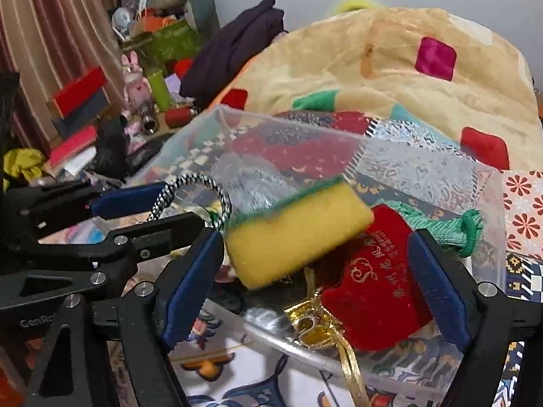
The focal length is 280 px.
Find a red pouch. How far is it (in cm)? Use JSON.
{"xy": [380, 287], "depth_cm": 11.8}
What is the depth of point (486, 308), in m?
0.063
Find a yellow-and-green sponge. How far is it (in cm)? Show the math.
Pixel: (297, 231)
Edges: (230, 258), (359, 197)
Size in pixels = sqrt((359 - 230)^2 + (258 - 197)^2) = 143 px
Real size ≈ 7.0 cm
Depth = focal length * real size / size in pixels = 280 * 7.0 / 143 = 13.7 cm
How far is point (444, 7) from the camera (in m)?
1.091
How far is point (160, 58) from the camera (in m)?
1.328
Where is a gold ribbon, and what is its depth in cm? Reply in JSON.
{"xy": [322, 327], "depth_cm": 10.9}
